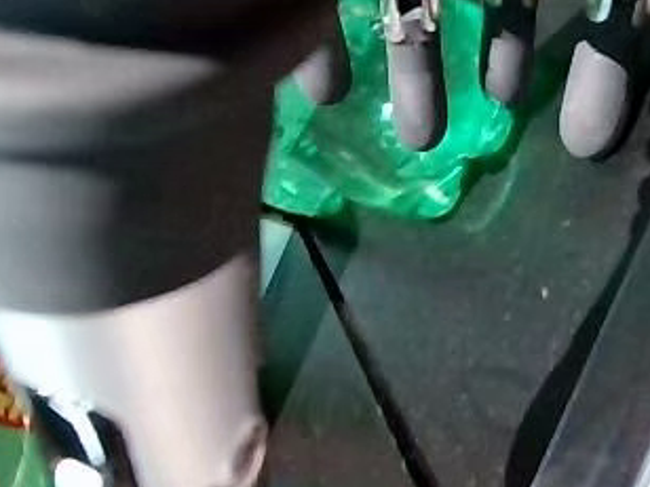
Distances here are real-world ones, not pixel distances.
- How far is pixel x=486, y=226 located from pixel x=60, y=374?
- 13.7 cm.
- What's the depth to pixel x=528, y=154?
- 18.1 cm.
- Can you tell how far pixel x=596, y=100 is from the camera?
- 13.9 cm.
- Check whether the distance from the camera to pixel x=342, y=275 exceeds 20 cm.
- Yes.
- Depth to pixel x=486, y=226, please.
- 18.7 cm.
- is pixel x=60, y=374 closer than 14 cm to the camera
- Yes.
